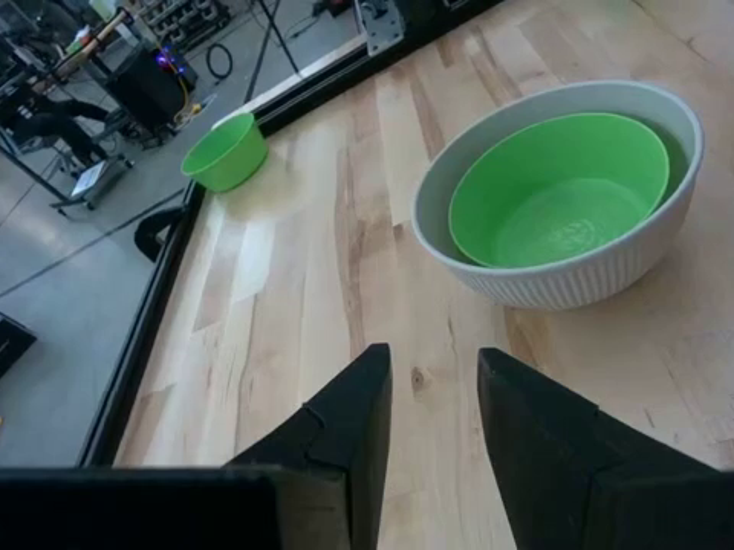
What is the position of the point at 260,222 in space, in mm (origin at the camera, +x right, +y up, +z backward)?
(-122, 61, -578)

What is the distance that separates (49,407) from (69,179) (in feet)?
7.799

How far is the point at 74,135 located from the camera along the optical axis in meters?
3.607

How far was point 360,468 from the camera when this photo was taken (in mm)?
65

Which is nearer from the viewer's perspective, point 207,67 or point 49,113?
point 49,113

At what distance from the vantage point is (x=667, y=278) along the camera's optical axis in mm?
270

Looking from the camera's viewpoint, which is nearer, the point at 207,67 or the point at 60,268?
the point at 60,268

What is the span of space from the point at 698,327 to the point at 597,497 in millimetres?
234

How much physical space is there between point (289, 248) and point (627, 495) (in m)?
0.466

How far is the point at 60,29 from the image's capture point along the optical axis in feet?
11.299

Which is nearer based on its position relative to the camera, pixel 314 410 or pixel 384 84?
pixel 314 410

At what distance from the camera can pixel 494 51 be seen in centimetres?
58.3

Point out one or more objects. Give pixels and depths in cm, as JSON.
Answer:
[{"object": "off-white bowl", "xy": [569, 275], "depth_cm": 23.1}, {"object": "green bowl", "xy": [563, 191], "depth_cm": 31.8}]

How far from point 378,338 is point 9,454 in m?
2.190

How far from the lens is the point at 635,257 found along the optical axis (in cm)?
22.8

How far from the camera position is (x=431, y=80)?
611mm

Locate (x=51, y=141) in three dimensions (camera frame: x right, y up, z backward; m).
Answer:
(-2.258, 0.958, -3.634)

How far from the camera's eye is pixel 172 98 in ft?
12.100
